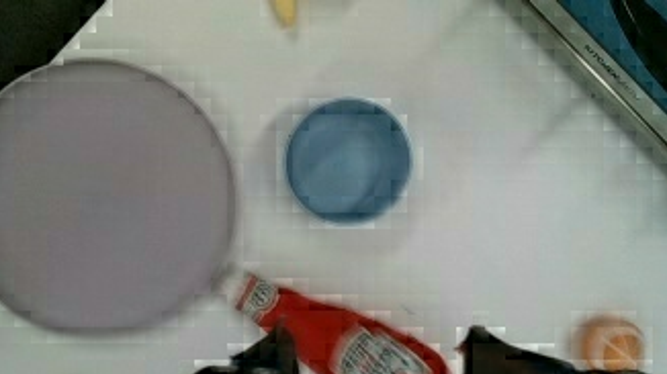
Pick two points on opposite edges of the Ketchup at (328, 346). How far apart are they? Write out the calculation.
Real size ≈ 5.9 cm
Edge pixels: (316, 372), (347, 310)
Apparent size = √((347 - 316)² + (372 - 310)²) = 69 px
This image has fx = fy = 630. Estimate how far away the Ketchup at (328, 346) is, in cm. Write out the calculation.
Depth = focal length × real size / apparent size = 630 × 5.9 / 69 = 53.9 cm
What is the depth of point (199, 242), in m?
0.575
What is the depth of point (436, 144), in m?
0.588
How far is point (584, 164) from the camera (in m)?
0.594
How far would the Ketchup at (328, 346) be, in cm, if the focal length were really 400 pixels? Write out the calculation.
Depth = focal length × real size / apparent size = 400 × 5.9 / 69 = 34.2 cm
